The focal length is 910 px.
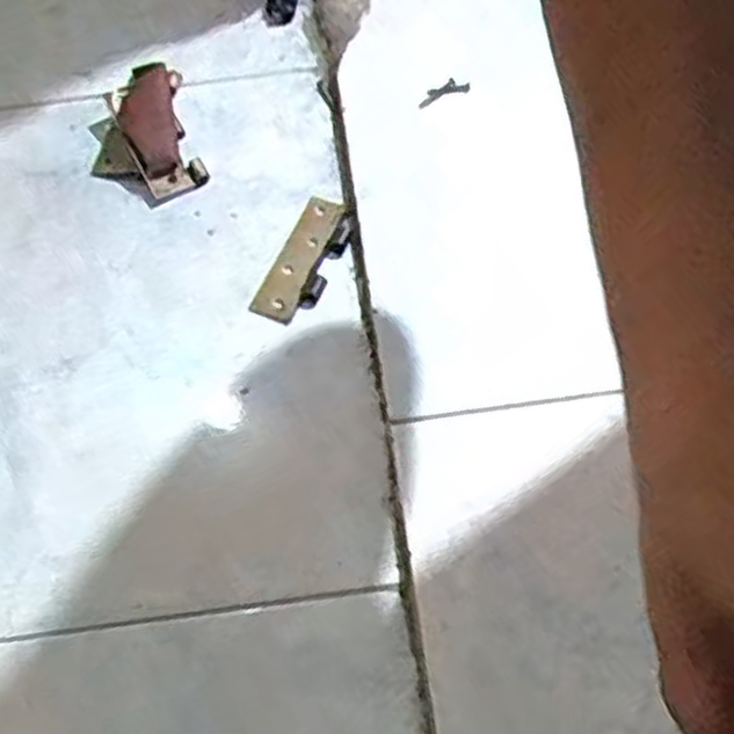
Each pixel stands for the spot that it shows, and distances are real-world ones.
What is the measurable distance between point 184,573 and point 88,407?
128mm

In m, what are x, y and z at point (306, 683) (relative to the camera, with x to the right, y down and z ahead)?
(-0.032, 0.170, 0.487)

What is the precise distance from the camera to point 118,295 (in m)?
0.61

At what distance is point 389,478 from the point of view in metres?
0.54

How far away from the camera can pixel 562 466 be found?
0.52 meters

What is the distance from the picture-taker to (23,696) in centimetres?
48.7

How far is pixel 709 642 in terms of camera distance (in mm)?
203

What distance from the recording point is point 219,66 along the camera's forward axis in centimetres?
70.4

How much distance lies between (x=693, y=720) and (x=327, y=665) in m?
0.30

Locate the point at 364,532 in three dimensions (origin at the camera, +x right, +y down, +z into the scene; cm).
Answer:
(-0.1, 9.6, 52.4)

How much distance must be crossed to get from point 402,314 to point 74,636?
277 millimetres

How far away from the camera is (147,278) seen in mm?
620

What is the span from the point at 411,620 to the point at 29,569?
220mm

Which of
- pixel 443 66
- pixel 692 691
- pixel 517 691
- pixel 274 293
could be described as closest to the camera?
pixel 692 691

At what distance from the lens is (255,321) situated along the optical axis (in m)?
0.59

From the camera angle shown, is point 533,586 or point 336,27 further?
point 336,27

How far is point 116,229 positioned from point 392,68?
0.23 meters

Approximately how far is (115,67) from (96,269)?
17.2 cm

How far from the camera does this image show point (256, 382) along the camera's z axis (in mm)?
570

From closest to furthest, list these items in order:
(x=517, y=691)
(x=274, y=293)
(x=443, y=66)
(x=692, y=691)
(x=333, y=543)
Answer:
(x=692, y=691) < (x=517, y=691) < (x=333, y=543) < (x=274, y=293) < (x=443, y=66)

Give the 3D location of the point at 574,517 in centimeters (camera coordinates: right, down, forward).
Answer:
(11.6, 8.4, 50.7)

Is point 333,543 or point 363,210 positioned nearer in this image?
point 333,543
